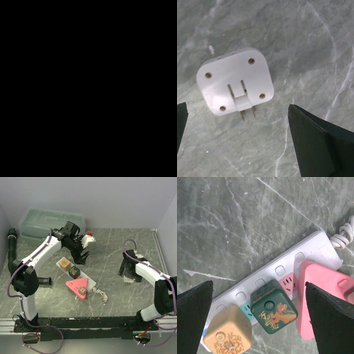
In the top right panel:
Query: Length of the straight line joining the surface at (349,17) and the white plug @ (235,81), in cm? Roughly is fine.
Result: 12 cm
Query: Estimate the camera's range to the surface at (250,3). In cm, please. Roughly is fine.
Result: 15 cm
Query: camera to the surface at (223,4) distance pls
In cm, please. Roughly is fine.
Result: 14 cm
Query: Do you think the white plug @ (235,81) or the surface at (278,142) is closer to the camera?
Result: the white plug @ (235,81)
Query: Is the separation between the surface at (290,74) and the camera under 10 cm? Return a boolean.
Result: false
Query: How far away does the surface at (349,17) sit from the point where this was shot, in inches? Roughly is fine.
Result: 7 in
